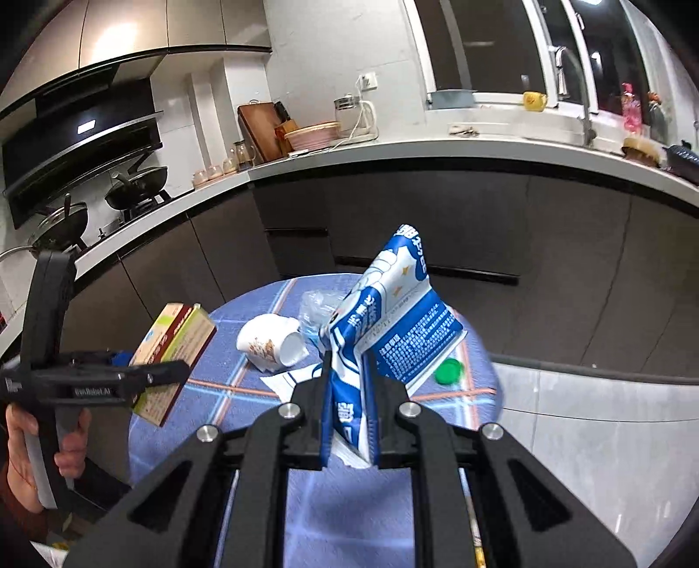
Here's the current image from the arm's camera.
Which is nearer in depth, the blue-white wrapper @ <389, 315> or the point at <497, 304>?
blue-white wrapper @ <389, 315>
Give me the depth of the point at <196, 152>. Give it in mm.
1280
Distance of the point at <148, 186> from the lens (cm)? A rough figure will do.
83
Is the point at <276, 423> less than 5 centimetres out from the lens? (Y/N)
N.
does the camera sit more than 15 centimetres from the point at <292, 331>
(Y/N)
Y.
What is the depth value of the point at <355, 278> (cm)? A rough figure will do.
55
